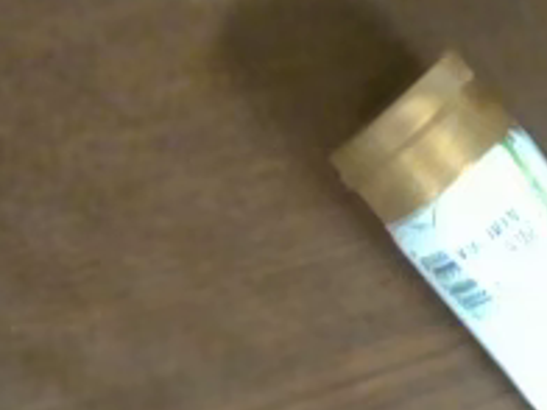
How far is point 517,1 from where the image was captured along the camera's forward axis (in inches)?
10.93

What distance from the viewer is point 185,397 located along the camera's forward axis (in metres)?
0.294

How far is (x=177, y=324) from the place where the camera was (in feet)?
0.958

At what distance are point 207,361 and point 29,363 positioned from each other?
5.3 cm

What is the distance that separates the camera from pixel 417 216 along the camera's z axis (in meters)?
0.239

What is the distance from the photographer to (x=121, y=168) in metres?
0.288

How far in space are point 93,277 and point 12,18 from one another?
0.262 feet

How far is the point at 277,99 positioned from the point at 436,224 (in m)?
0.072

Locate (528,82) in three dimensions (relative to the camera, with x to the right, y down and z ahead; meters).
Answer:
(0.081, -0.039, 0.280)

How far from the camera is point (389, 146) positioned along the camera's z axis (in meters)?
0.236

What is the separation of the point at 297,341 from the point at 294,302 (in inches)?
0.49

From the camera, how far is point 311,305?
0.950 feet

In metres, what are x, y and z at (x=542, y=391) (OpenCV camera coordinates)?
(0.079, 0.055, 0.256)

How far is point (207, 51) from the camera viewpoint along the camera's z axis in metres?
0.284

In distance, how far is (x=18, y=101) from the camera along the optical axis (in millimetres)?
288

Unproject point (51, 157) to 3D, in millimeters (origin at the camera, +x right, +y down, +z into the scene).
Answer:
(-64, -14, 289)
